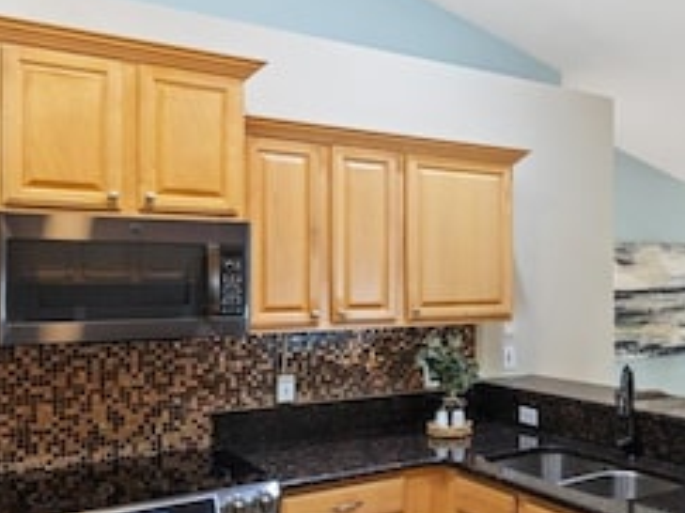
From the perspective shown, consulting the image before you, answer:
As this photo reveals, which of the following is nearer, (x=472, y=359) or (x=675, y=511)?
(x=675, y=511)

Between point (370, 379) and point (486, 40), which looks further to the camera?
point (486, 40)

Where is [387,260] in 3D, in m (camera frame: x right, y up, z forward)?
(0.20, -0.02, 3.35)

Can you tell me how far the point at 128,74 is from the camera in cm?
282

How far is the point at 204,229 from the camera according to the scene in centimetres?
289

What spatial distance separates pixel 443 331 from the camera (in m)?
3.86

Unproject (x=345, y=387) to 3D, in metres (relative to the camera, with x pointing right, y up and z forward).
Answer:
(0.03, -0.58, 3.59)

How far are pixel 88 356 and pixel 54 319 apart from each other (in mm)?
491

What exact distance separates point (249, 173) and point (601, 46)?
85.0 inches

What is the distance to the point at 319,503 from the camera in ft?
9.28

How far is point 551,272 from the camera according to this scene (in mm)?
4145

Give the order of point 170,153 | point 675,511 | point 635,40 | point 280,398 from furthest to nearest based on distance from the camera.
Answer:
point 635,40
point 280,398
point 170,153
point 675,511

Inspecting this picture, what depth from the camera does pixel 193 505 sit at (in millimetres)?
2557

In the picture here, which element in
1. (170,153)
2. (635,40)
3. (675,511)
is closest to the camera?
(675,511)

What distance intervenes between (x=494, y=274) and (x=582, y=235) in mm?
943

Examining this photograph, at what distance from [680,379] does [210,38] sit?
16.8 feet

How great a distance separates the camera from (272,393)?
11.3 ft

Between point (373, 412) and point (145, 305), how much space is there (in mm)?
1218

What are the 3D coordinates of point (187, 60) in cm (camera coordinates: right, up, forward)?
(-49, 65, 290)

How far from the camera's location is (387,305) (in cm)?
335

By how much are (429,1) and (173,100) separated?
1.76 m

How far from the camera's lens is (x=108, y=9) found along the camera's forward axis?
3333 mm

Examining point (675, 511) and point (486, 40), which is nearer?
point (675, 511)
